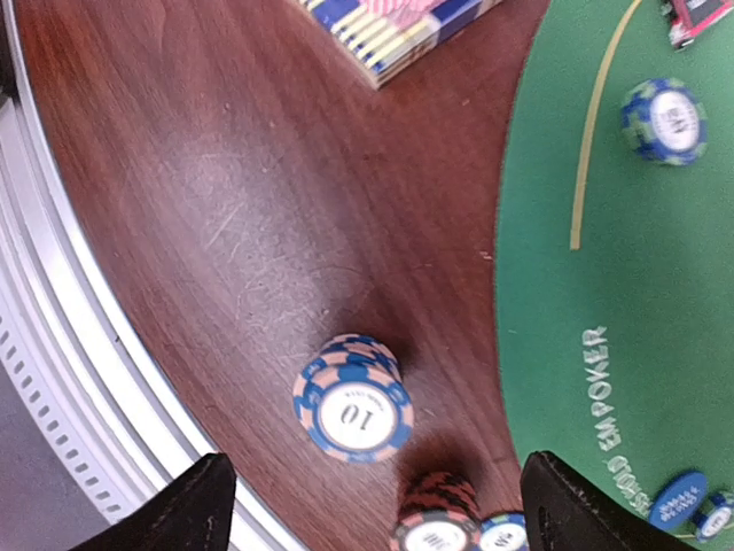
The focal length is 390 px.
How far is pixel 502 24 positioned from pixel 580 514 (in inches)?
7.08

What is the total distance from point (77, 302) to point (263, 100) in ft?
0.473

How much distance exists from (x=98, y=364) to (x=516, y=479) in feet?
0.753

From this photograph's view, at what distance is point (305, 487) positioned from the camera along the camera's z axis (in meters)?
0.176

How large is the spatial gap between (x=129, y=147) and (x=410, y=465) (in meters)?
0.205

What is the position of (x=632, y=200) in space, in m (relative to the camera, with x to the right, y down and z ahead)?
(0.118, -0.033, 0.147)

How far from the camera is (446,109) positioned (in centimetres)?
14.9

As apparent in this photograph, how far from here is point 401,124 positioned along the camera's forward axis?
0.494 ft

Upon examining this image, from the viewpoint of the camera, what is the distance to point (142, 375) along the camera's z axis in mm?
171

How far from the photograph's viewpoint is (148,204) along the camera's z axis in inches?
6.28

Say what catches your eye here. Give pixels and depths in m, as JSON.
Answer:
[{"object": "bare table", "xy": [218, 230], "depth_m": 0.160}, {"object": "green mat", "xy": [654, 299], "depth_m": 0.153}]

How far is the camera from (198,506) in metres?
0.076

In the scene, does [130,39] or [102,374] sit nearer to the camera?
[130,39]

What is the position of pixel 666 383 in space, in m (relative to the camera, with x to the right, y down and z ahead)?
(0.155, 0.058, 0.158)

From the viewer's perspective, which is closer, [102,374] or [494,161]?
[494,161]

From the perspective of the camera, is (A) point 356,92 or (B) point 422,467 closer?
(A) point 356,92

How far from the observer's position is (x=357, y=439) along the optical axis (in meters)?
0.133

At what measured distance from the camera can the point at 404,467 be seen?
172 millimetres
